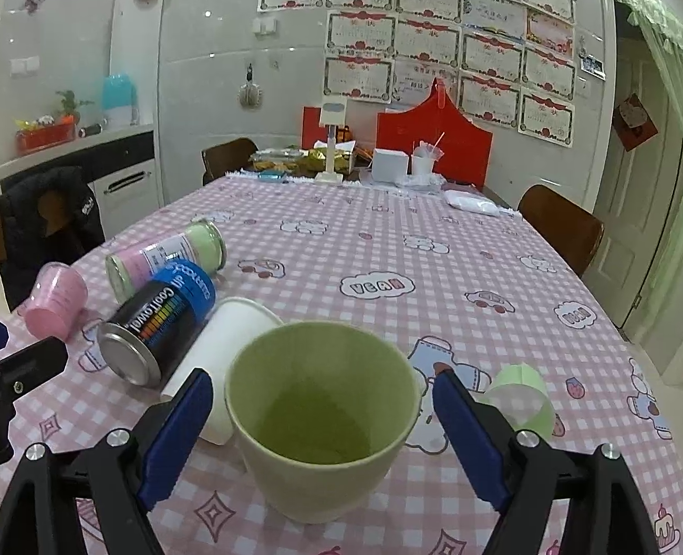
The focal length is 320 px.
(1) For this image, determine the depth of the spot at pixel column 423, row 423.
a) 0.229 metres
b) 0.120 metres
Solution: a
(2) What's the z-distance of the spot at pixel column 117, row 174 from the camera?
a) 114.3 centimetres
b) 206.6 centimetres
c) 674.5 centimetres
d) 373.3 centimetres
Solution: a
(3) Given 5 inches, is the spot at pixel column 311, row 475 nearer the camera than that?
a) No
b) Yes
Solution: b
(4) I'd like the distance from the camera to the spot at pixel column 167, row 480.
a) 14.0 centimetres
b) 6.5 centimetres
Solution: b
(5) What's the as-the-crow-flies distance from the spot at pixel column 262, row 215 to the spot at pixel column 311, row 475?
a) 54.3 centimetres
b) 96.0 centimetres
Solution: a
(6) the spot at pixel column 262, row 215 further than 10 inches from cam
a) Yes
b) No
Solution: a
